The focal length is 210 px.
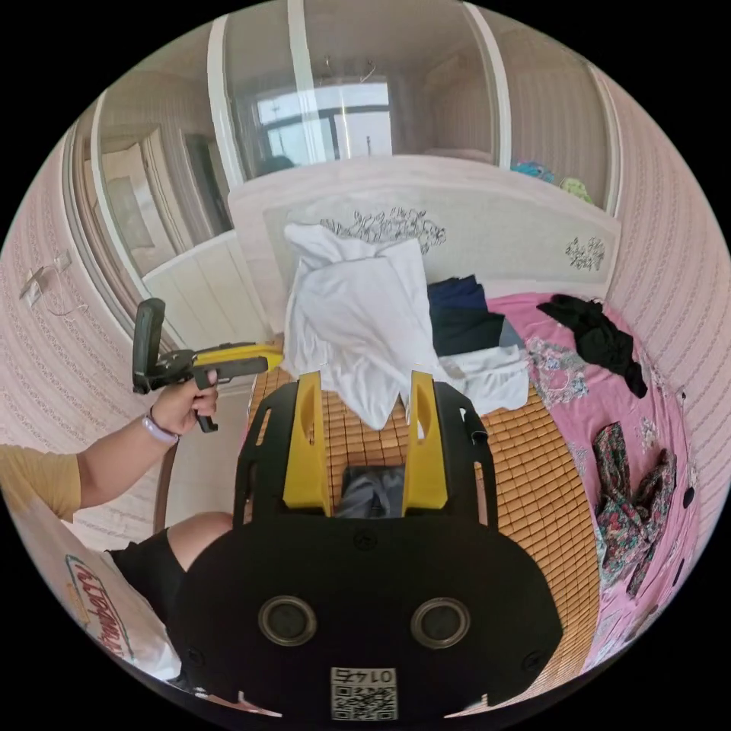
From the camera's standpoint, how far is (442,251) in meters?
0.701

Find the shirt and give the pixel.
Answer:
[359, 320]

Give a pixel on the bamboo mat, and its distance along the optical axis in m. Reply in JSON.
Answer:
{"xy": [526, 464], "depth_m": 0.403}

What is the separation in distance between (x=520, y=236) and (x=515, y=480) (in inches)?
35.65

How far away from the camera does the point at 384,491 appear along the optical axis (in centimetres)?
39.9

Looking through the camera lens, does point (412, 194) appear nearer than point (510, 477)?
No

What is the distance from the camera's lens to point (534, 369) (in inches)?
23.02

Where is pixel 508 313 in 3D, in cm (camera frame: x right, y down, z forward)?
(60.9, -25.1, 77.2)

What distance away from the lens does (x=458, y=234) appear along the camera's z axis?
0.655 m

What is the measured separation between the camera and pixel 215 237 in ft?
2.157

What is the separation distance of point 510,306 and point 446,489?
1022mm

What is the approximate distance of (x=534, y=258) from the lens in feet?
2.313

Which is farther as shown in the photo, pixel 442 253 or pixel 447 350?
pixel 442 253

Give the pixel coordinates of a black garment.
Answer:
(594, 336)

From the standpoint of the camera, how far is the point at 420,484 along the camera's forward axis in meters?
0.063

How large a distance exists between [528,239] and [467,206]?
0.337 metres

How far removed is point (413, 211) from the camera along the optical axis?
1.970 ft

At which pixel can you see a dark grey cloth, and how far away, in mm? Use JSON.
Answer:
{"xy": [374, 492], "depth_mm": 400}

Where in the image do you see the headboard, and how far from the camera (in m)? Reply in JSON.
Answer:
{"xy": [487, 229], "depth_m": 0.636}

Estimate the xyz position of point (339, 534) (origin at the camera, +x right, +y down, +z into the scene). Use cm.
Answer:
(-0.6, 4.1, 4.5)

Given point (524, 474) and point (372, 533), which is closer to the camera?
point (372, 533)

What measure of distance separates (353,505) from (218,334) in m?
1.106
